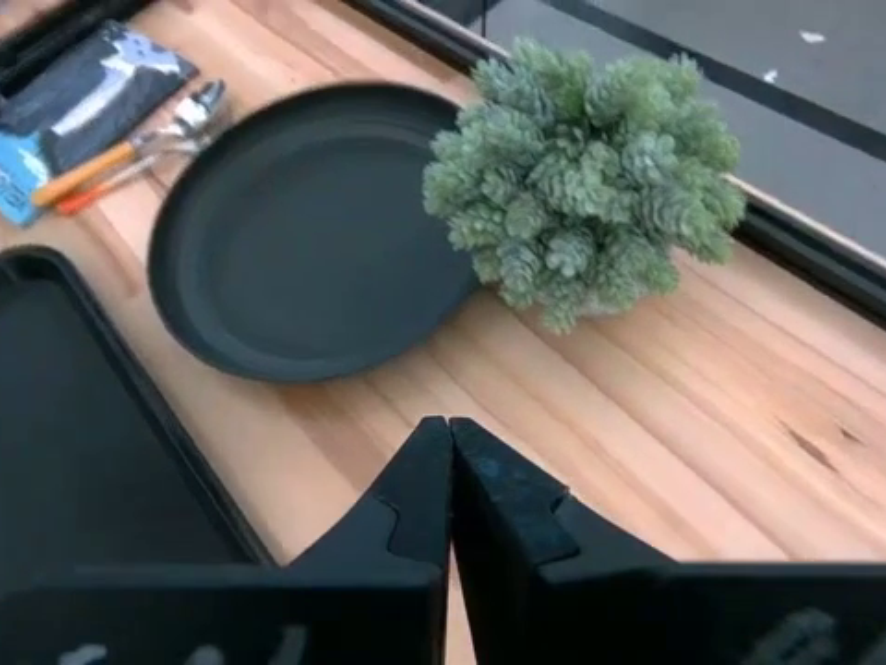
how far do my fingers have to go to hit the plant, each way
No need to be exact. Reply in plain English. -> Move 3 inches to the right, 1 inch up and 7 inches forward.
